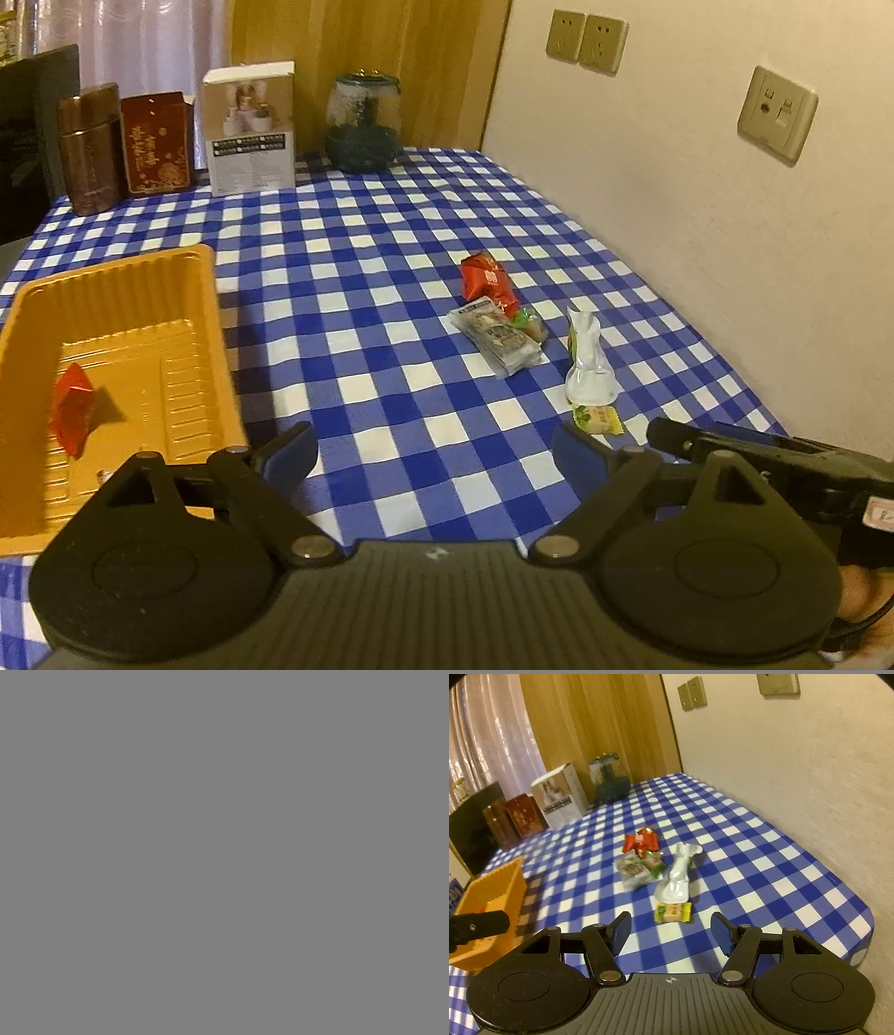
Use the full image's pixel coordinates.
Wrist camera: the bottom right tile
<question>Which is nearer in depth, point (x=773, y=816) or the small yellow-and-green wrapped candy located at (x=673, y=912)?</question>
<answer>small yellow-and-green wrapped candy located at (x=673, y=912)</answer>
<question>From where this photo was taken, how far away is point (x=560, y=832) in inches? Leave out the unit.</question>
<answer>23.4</answer>
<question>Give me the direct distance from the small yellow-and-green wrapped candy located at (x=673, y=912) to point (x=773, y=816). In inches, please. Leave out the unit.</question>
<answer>10.7</answer>
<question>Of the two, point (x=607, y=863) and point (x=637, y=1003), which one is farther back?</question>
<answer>point (x=607, y=863)</answer>
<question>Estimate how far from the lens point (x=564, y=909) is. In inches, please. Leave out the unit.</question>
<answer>12.6</answer>
